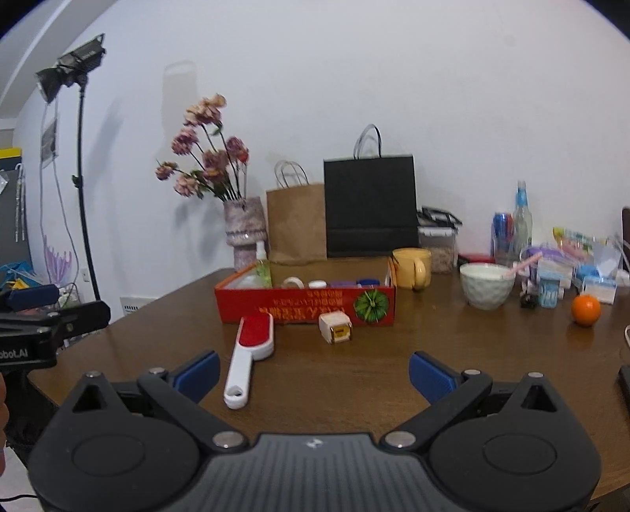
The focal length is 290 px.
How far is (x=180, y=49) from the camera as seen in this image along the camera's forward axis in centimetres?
86.4

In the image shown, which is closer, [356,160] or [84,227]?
[356,160]

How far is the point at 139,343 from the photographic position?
477 mm

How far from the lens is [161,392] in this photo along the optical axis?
7.2 cm

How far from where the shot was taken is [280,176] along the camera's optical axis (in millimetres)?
925

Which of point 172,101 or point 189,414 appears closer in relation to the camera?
point 189,414

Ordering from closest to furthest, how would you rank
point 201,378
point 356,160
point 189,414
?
point 189,414
point 201,378
point 356,160

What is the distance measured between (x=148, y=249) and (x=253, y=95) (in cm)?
82.2

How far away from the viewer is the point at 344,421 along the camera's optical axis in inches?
11.01

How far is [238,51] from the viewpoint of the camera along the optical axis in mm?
817

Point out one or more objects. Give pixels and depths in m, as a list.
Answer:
- counter [453, 346]: 0.398 m
- small cream cube [336, 328]: 0.444 m
- brush [252, 346]: 0.400 m
- box wall [302, 310]: 0.507 m

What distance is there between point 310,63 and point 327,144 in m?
0.31

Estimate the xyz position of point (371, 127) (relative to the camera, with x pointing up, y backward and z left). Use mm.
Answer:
(479, -798, -169)

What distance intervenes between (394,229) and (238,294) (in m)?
0.46

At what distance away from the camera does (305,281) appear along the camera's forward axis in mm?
734

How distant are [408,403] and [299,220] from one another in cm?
68.9

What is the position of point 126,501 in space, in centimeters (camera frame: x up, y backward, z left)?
(-3.7, -3.1, 3.2)

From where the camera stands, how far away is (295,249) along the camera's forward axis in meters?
0.90
